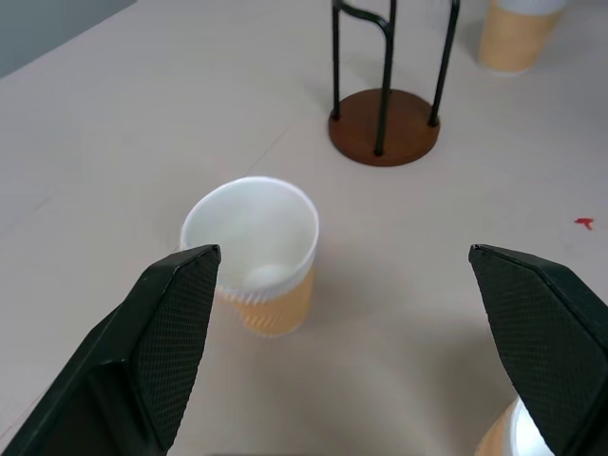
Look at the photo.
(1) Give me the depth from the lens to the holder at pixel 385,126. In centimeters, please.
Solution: About 31.2 centimeters from the camera.
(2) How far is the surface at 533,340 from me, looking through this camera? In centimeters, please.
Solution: The camera is 7.5 centimeters from the surface at 533,340.
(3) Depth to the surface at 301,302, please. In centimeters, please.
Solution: Close to 21.9 centimeters.
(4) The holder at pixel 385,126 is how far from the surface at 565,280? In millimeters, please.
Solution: approx 259 millimeters
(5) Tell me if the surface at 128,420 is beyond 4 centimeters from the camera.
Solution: yes
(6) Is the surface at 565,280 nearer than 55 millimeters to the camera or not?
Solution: no
